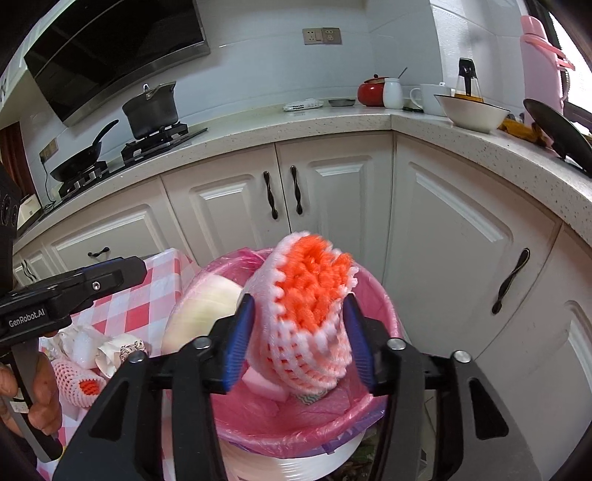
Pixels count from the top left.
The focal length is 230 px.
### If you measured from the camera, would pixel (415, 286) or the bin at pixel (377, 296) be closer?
bin at pixel (377, 296)

